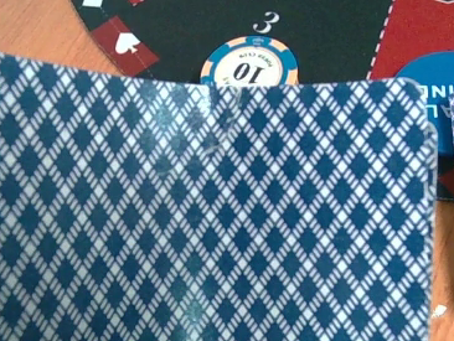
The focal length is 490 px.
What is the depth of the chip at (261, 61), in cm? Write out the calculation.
True size ~ 3.7 cm
Edges: (206, 61), (295, 61)
Apparent size = 295 - 206 = 89 px
Depth = focal length * true size / apparent size = 490 * 3.7 / 89 = 20.4 cm
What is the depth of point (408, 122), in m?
0.06
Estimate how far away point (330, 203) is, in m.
0.06
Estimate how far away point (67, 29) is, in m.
0.26
